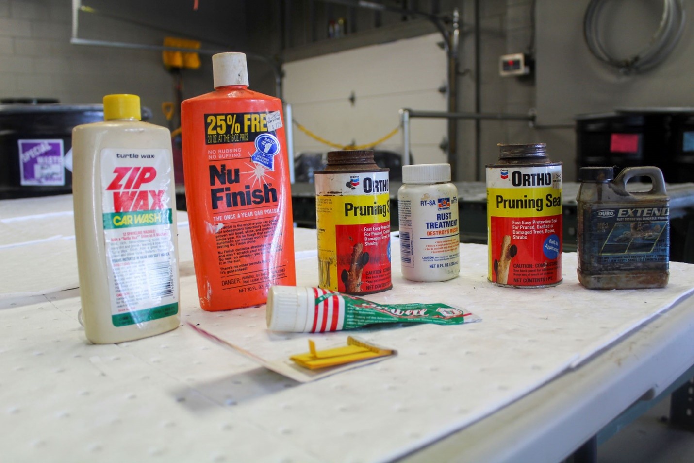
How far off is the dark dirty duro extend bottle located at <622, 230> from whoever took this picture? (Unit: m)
About 0.825 m
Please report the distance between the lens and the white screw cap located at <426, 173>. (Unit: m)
About 0.907 m
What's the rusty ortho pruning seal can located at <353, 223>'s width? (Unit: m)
About 0.073 m
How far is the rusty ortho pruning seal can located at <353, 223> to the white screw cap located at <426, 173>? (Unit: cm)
About 11.1 cm
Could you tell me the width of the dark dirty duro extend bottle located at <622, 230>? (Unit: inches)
About 3.5 in
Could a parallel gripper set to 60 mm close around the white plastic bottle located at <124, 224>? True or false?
False
